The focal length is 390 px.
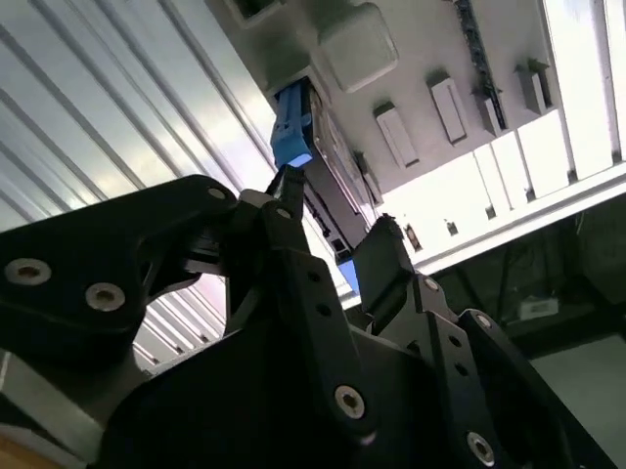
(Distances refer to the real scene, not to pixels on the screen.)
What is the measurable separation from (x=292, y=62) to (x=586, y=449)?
29.0cm

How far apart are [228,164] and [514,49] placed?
0.827 feet

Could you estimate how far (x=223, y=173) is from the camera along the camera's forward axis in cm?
35.8

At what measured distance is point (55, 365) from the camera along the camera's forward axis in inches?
2.37

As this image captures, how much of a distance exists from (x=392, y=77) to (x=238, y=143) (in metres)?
0.14

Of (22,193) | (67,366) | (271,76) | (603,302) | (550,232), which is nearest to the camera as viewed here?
(67,366)

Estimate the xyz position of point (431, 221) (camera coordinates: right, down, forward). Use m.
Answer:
(0.122, -0.012, 0.392)

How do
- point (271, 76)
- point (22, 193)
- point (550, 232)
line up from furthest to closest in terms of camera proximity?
point (550, 232)
point (22, 193)
point (271, 76)

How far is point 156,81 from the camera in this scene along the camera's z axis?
0.31 metres

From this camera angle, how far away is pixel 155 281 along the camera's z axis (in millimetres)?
94

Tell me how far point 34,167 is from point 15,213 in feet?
0.20

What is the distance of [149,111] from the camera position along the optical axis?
0.33 meters

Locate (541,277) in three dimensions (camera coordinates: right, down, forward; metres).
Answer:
(0.879, 0.173, 1.470)

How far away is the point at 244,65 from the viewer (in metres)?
0.31

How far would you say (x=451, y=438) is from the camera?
0.216 ft

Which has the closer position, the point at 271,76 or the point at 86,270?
the point at 86,270

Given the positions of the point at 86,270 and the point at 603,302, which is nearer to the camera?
the point at 86,270

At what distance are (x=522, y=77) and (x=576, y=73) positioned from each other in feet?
0.18

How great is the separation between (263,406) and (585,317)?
1.87 meters

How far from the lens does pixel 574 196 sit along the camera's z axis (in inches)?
15.01

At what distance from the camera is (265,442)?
60 millimetres

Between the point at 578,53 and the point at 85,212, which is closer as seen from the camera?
the point at 85,212

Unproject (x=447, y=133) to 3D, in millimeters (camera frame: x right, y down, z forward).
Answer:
(115, -84, 326)
